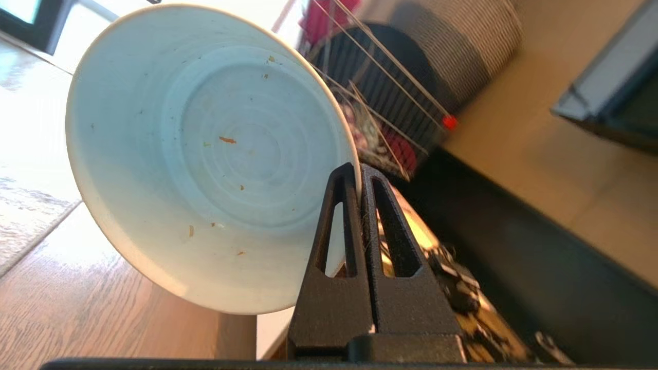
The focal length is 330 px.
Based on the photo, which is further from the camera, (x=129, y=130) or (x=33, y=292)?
(x=33, y=292)

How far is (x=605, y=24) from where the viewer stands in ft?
2.382

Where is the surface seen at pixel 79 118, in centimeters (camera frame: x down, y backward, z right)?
(-2.5, -12.2, -9.2)

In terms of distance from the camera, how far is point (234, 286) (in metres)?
0.150

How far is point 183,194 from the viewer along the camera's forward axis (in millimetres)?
162

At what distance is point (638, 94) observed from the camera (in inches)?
21.25

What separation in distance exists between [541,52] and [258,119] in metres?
0.959

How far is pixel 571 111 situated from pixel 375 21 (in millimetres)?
496

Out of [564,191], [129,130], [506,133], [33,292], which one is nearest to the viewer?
[129,130]

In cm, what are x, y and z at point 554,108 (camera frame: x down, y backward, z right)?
(-15.7, -65.3, 44.5)

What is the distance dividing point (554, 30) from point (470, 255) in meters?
0.608

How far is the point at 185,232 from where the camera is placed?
0.157m

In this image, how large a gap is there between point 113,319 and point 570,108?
0.874 m

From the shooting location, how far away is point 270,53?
0.126 metres

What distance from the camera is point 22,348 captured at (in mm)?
434

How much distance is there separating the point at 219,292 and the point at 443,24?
93.3 cm

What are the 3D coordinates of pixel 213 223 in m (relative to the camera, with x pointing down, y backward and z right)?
(0.018, -0.166, -0.058)

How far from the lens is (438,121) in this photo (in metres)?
0.943

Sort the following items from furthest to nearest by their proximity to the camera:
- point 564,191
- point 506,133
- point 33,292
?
1. point 506,133
2. point 564,191
3. point 33,292

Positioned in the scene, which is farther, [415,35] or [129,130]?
[415,35]

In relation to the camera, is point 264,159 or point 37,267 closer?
point 264,159

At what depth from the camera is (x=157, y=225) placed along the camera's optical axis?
0.151 metres

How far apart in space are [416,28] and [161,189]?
90.4cm
